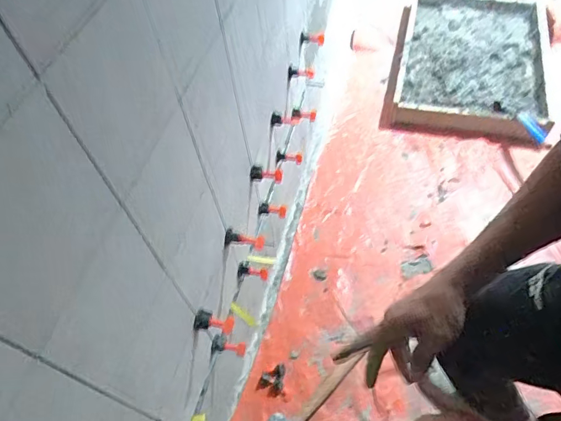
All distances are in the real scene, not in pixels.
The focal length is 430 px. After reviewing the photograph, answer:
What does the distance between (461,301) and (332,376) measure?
0.71 metres

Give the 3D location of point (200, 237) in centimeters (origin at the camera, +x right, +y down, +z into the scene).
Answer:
(-12.2, 4.1, 64.3)

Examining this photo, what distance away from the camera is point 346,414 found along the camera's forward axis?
3.401ft

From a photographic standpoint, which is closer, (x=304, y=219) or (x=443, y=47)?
(x=304, y=219)

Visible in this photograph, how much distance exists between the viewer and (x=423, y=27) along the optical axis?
6.137ft

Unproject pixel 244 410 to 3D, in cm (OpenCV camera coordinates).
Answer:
(-8.9, 49.2, 104.8)

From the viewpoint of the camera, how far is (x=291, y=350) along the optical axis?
1141 millimetres

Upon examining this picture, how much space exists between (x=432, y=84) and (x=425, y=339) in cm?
139.8

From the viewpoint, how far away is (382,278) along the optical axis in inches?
48.68

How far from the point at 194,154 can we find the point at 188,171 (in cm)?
2.6

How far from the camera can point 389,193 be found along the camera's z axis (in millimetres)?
1430

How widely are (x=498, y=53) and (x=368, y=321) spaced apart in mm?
1267

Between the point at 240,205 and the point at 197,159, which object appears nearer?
the point at 197,159

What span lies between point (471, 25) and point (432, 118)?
0.64 metres

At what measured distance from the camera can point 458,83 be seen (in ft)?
5.36

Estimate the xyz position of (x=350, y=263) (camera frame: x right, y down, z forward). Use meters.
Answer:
(0.208, 0.157, 1.273)

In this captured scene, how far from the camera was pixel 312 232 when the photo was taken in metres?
1.35

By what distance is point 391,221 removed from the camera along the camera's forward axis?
1.36 m

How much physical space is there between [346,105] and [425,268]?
0.74 metres

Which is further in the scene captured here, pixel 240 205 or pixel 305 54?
pixel 305 54

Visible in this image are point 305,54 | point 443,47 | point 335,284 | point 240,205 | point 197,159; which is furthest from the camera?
point 443,47

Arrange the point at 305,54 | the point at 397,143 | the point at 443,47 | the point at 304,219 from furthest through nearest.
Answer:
the point at 443,47 > the point at 397,143 > the point at 304,219 > the point at 305,54

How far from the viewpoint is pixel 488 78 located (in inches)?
64.24
